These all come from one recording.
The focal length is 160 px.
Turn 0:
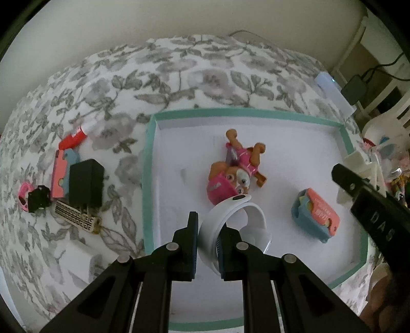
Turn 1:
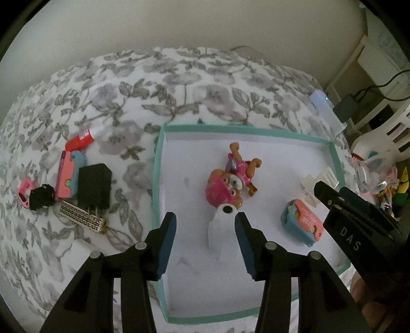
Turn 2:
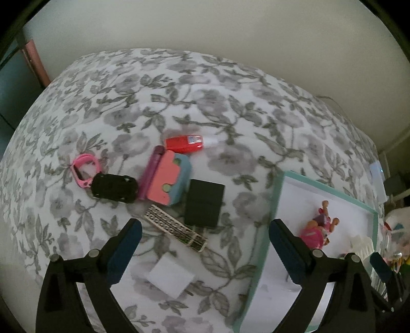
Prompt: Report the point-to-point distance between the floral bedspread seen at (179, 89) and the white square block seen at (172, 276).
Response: About 31.4 cm

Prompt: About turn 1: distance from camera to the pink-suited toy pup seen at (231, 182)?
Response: About 16.2 cm

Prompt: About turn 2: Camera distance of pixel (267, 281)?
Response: About 16.5 cm

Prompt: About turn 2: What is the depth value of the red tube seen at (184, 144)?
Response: About 21.4 cm

